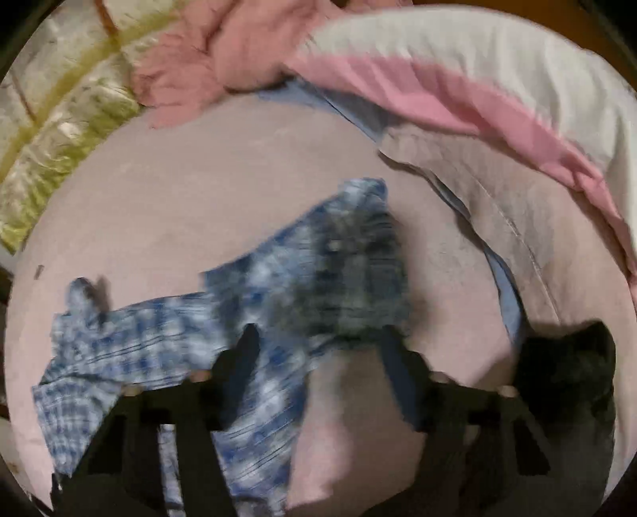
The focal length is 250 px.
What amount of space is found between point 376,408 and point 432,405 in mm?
147

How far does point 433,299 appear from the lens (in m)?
0.22

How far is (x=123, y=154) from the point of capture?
511 mm

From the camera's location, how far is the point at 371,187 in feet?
0.74

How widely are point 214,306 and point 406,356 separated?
8.80 inches

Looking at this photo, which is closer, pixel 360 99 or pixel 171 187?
pixel 360 99

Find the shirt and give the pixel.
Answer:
(339, 259)

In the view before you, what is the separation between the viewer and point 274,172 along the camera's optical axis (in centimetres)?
33.1

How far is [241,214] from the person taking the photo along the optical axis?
308 mm

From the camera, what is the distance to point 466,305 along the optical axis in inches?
8.23

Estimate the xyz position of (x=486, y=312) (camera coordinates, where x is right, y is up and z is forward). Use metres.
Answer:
(0.170, -0.047, 0.201)

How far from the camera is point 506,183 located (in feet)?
0.46

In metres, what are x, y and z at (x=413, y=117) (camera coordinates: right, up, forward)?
(0.093, 0.145, 0.194)

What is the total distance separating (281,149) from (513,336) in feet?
1.30

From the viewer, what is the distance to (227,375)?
0.245 feet

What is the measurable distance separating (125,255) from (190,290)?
0.18 meters

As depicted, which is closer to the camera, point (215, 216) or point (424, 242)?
point (424, 242)

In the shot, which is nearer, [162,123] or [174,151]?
[174,151]
